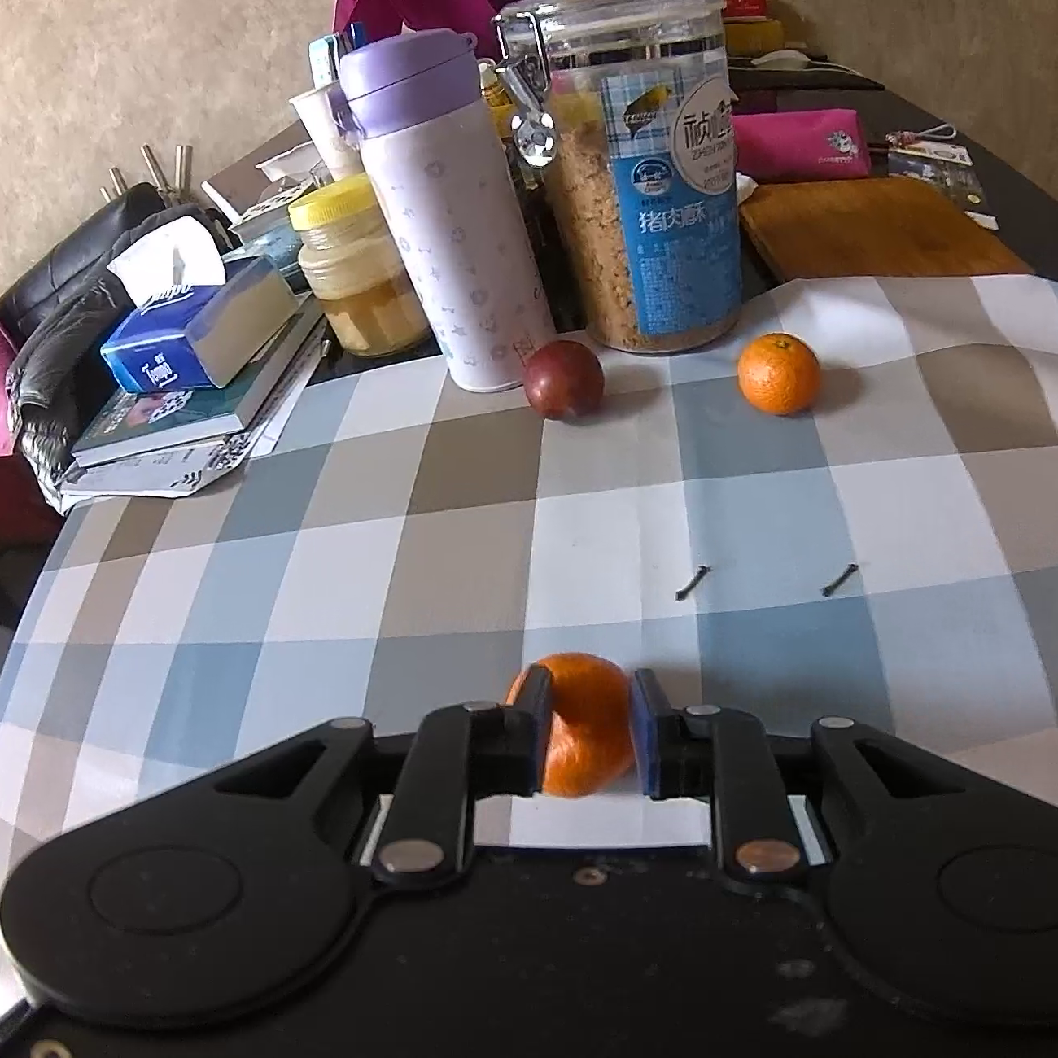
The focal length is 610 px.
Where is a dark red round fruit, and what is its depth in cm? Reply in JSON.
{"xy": [564, 378], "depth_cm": 26.8}
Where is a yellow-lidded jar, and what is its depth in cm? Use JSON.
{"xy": [357, 269], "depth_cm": 30.9}
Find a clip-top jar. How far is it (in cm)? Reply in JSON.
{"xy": [659, 203], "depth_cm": 23.4}
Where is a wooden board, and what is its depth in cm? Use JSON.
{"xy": [862, 223], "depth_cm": 33.4}
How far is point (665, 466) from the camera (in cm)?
25.9
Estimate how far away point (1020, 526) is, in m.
0.204
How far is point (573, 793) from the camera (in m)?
0.152
